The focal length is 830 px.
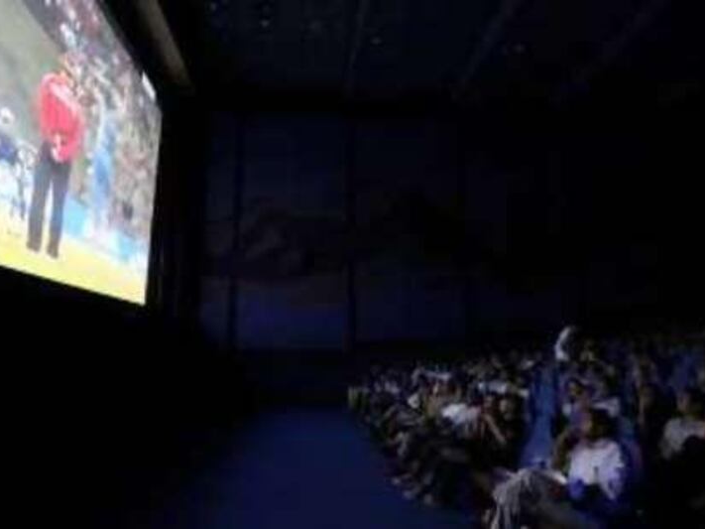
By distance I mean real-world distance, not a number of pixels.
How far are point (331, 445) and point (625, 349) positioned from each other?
352cm

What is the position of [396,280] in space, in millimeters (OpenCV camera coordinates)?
(719, 262, 13725)

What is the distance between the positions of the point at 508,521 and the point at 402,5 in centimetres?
776

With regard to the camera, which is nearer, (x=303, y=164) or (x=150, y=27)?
(x=150, y=27)

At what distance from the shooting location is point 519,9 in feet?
34.7

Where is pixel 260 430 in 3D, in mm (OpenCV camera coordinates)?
(-1109, 1992, 10025)

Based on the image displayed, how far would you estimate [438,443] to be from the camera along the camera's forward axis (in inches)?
236

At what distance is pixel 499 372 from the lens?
849 centimetres

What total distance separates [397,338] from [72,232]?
8.39 m

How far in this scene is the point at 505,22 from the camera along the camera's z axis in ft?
35.9

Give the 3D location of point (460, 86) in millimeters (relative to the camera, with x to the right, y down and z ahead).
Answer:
(1735, -2849, 13372)

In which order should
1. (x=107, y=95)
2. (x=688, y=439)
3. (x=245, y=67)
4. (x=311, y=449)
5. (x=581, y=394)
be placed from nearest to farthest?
(x=688, y=439), (x=581, y=394), (x=107, y=95), (x=311, y=449), (x=245, y=67)

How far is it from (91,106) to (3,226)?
211 cm

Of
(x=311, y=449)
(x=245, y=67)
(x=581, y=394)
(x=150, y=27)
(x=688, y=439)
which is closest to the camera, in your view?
(x=688, y=439)

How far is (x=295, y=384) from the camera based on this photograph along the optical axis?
13439 millimetres

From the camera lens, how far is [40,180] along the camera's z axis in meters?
4.98

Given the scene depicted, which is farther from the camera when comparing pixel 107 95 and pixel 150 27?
pixel 150 27

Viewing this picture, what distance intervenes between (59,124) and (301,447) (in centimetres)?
433

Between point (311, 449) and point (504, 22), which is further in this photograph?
point (504, 22)

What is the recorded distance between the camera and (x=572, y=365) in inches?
303

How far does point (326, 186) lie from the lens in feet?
45.7

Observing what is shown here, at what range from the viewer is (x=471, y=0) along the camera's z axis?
411 inches

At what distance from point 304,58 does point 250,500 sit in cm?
810
